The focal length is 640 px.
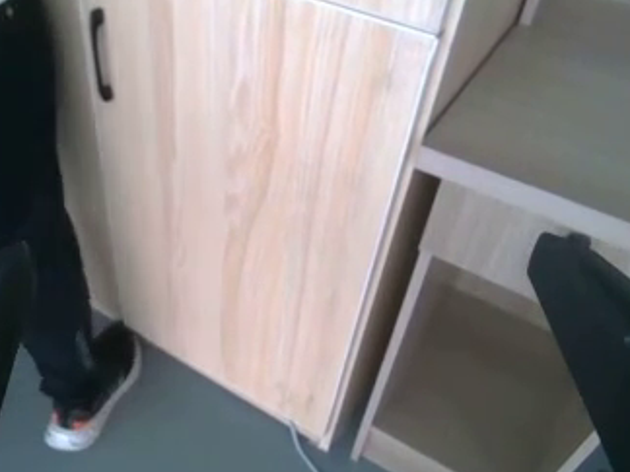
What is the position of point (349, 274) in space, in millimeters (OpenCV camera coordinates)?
(38, 46, 746)

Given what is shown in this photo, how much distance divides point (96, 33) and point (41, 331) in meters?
0.397

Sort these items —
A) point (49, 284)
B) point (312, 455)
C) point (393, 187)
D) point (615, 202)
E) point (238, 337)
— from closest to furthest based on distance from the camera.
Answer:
point (615, 202) → point (393, 187) → point (49, 284) → point (238, 337) → point (312, 455)

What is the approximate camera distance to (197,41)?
0.652 meters

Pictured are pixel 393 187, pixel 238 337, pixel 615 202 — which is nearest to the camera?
pixel 615 202

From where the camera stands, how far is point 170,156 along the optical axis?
764mm

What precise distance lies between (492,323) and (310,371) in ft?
1.250

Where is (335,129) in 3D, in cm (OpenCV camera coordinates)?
(1.9, -10.4, 64.2)

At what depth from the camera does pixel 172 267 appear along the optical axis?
0.890 m

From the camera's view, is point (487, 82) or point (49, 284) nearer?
point (487, 82)

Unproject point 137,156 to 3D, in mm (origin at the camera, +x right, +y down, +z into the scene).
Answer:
(-225, -102, 792)

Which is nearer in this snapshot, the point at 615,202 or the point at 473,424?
the point at 615,202

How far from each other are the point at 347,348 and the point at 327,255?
0.147m

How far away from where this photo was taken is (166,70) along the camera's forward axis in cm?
69.1

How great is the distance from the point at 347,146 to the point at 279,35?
12.4 cm

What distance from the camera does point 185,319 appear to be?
3.118ft

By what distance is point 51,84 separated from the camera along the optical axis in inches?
28.71

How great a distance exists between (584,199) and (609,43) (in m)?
0.282

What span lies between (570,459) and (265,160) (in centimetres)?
51.2

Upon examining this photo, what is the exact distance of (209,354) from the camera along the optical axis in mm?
979

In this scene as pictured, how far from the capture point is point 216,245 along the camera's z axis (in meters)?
0.819

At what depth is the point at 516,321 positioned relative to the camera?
1.123 m

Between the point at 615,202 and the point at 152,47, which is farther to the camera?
the point at 152,47
